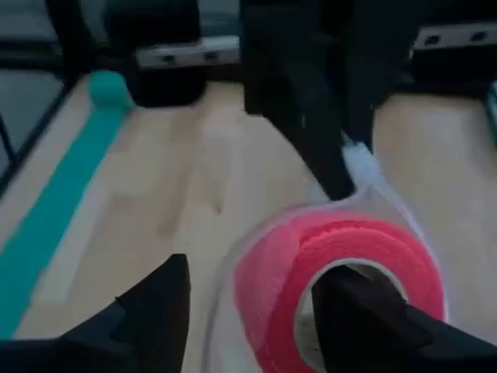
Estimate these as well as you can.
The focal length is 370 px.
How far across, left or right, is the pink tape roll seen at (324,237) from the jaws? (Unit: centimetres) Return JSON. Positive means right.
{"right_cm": 1.8}
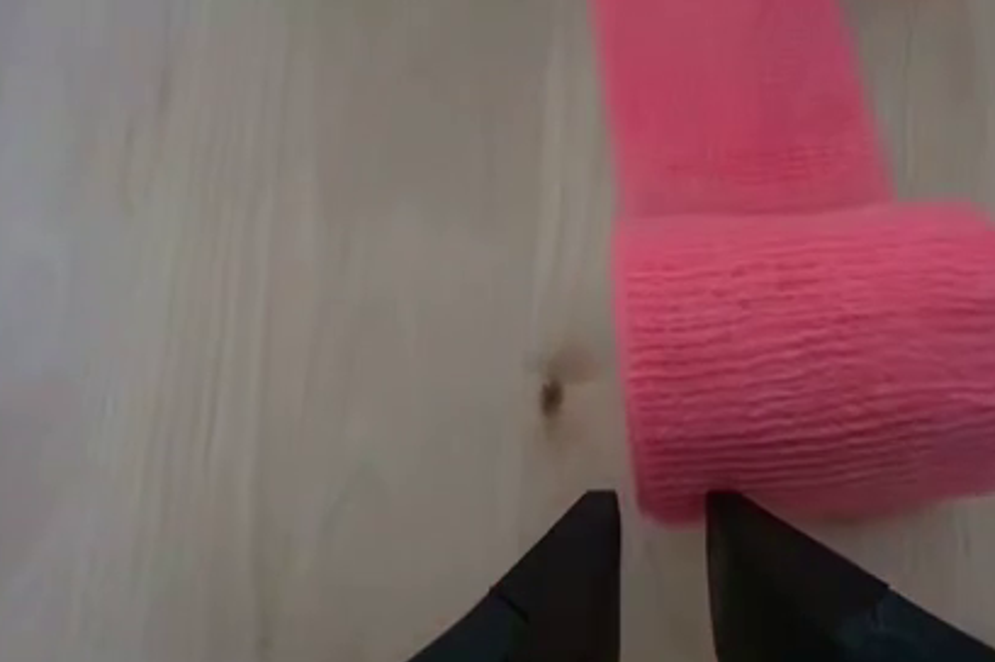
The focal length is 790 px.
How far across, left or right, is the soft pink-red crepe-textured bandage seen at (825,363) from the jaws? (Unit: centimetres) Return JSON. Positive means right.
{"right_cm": 2.1}
